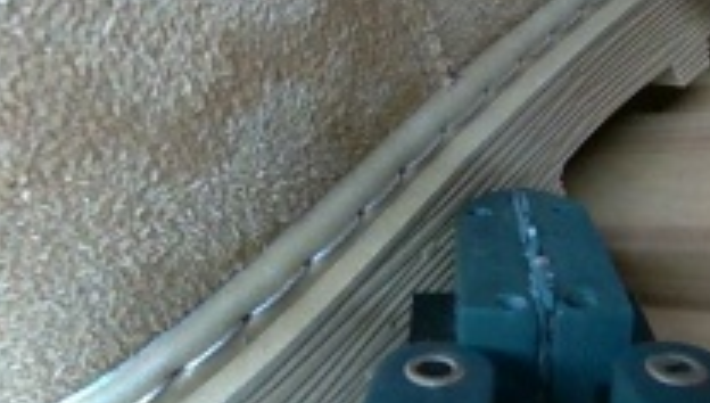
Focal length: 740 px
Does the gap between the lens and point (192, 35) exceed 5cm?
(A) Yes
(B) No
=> (A) Yes
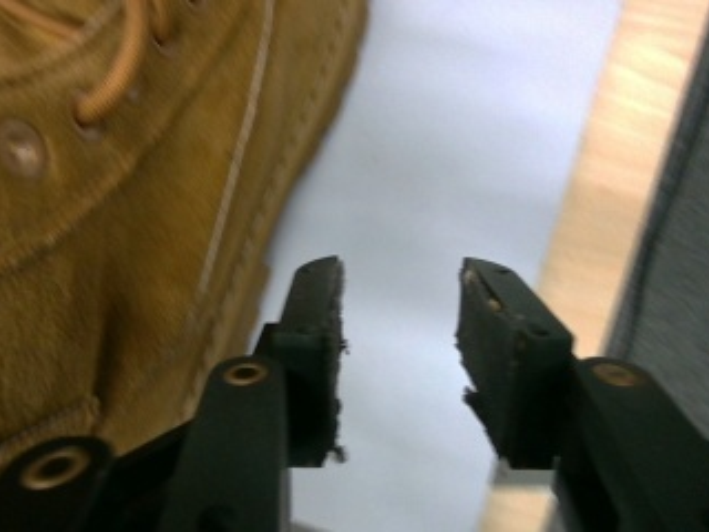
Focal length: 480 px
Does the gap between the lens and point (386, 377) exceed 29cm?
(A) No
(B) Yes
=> (A) No
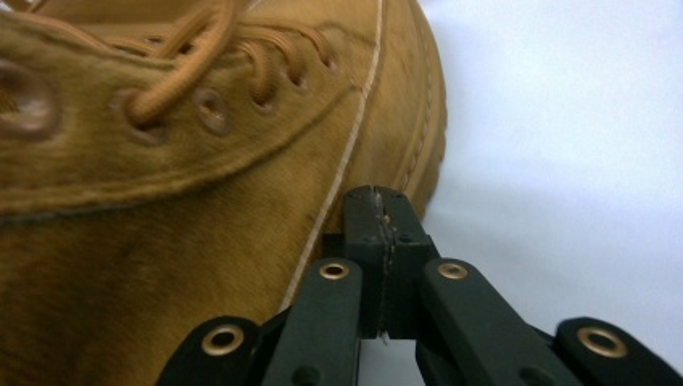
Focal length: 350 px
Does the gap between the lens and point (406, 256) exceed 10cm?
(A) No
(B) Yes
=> (A) No
